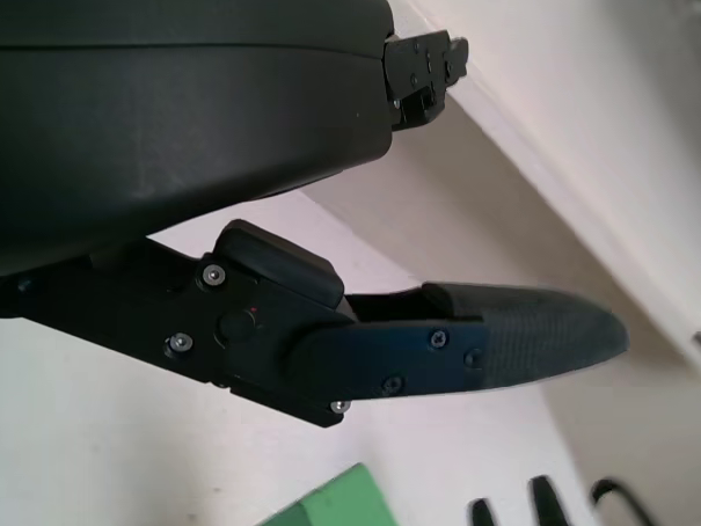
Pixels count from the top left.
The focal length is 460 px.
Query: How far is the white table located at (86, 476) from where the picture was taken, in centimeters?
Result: Looks like 25.1 cm.
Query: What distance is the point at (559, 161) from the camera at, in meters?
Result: Depth: 0.465 m.
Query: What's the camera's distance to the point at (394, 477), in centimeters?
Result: 40.5 cm, roughly.
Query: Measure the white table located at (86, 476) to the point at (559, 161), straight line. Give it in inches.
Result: Estimated: 18.7 in.
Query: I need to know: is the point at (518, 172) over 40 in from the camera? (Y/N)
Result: N
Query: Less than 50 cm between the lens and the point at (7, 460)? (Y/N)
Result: Y
